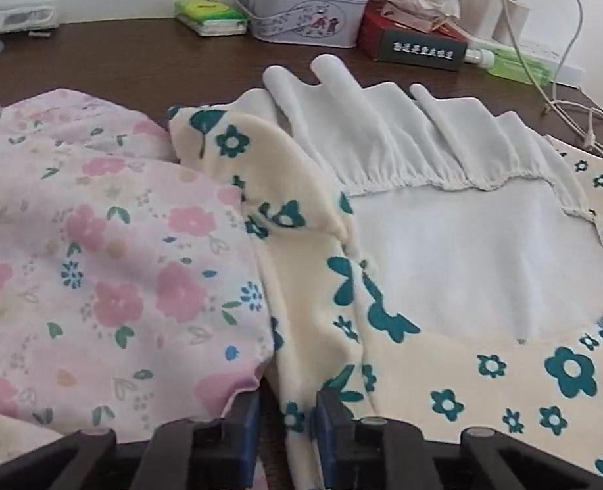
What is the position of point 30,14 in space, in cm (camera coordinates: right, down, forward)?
(-24.1, -21.3, 35.8)

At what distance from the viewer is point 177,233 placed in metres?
0.16

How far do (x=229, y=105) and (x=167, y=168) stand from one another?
151mm

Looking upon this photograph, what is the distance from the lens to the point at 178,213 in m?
0.17

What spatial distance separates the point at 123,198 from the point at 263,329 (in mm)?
65

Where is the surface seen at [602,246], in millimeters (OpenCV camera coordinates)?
(209, -3, 295)

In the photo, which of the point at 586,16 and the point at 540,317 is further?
the point at 586,16

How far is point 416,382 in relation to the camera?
183 mm

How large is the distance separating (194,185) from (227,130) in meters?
0.03

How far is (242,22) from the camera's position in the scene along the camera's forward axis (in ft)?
1.39

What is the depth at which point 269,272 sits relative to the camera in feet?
0.58

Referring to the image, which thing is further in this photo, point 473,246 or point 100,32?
point 100,32

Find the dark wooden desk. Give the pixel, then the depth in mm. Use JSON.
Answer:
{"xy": [129, 57], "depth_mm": 366}

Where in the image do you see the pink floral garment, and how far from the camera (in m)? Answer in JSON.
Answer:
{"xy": [24, 268], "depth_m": 0.152}

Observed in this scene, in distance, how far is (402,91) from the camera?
371 mm

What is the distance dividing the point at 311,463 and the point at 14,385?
0.317 feet

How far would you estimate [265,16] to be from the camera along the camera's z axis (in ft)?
1.36

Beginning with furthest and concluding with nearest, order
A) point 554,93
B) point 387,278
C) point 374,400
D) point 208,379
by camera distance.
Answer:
point 554,93 → point 387,278 → point 374,400 → point 208,379

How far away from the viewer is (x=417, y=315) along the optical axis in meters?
0.21
